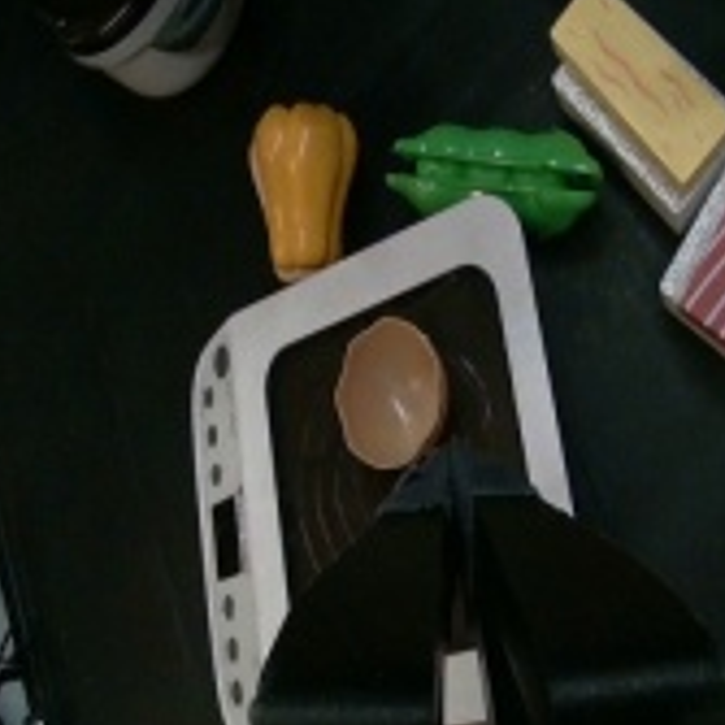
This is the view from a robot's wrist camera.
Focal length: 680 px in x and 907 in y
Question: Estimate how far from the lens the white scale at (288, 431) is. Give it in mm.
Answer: The camera is 308 millimetres from the white scale at (288, 431).

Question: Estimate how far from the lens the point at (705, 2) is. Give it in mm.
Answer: The camera is 263 millimetres from the point at (705, 2).

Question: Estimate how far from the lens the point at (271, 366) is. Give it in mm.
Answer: The camera is 315 millimetres from the point at (271, 366).

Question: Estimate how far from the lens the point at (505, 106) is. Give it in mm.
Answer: The camera is 300 millimetres from the point at (505, 106).

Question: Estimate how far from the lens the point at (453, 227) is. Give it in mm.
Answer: The camera is 275 millimetres from the point at (453, 227).

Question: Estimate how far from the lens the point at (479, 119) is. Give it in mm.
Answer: The camera is 305 millimetres from the point at (479, 119).

